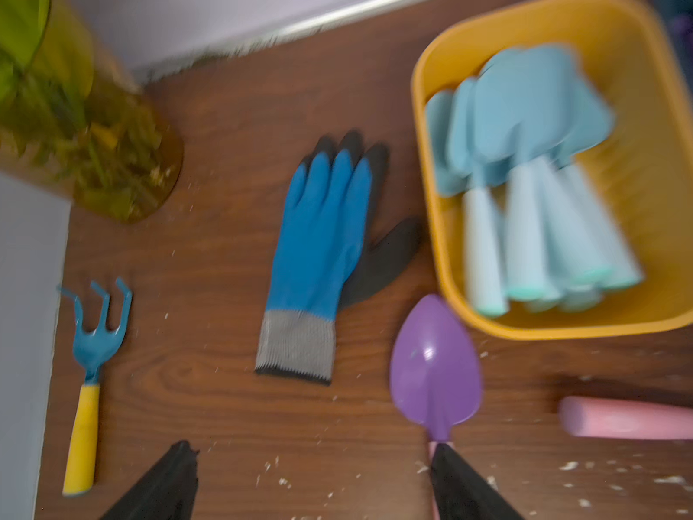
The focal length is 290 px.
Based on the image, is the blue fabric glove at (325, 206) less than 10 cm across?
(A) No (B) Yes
(B)
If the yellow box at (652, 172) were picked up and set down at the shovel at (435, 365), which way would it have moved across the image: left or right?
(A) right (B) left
(B)
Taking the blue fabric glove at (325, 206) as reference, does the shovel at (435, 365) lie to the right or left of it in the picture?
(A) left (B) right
(B)
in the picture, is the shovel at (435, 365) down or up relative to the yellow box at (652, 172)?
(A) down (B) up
(A)
